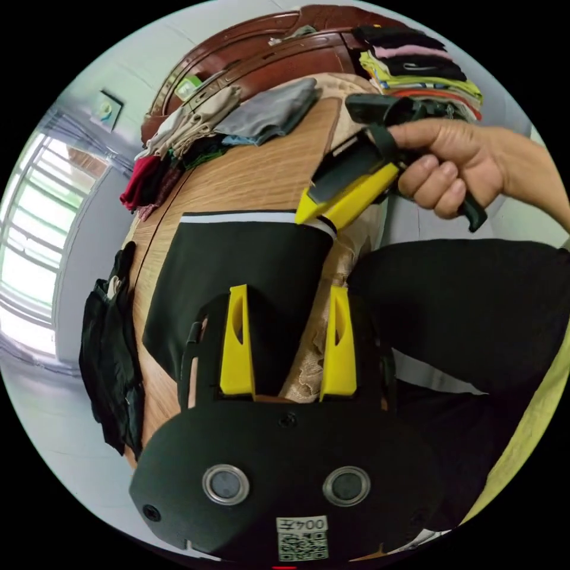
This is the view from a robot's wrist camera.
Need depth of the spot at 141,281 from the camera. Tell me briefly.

It's roughly 610 mm from the lens.

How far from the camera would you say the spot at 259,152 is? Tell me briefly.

Approximately 451 mm.

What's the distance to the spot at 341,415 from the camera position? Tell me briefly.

Looks like 47 mm.

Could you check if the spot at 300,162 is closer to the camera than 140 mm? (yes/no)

No.

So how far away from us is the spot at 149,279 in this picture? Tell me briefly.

Estimated at 557 mm.

